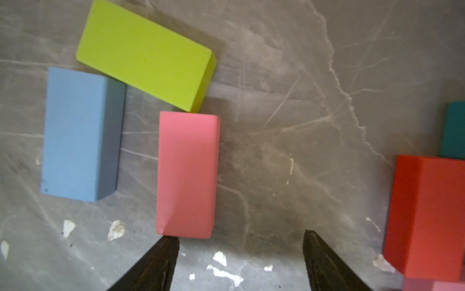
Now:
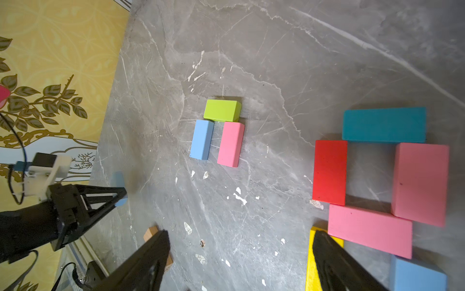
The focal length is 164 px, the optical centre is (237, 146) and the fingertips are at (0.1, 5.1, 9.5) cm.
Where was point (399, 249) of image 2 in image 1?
out of view
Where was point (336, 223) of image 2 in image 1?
out of view
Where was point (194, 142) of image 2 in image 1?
[58, 146]
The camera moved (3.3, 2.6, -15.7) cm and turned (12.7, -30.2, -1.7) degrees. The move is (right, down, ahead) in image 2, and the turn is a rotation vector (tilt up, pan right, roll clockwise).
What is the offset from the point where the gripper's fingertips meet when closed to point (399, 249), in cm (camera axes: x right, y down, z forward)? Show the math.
In image 1: out of view, so can't triangulate
Depth by eye ≈ 13.5 cm
Right of the camera ≈ 13.4 cm
Down from the camera ≈ 8.0 cm
From the fingertips = (right, down, depth) - fingertips = (13.4, 8.0, 13.5) - (0.1, 5.1, 9.5) = (13.3, 2.9, 4.0) cm
If I closed now, would that point be between the fingertips? no
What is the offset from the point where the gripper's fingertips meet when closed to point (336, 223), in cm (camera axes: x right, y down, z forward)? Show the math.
In image 1: out of view, so can't triangulate
Depth by eye ≈ 15.9 cm
Right of the camera ≈ 9.6 cm
Down from the camera ≈ 7.0 cm
From the fingertips = (right, down, depth) - fingertips = (9.6, 7.0, 15.9) - (0.1, 5.1, 9.5) = (9.5, 1.9, 6.4) cm
If I closed now, would that point be between the fingertips? no
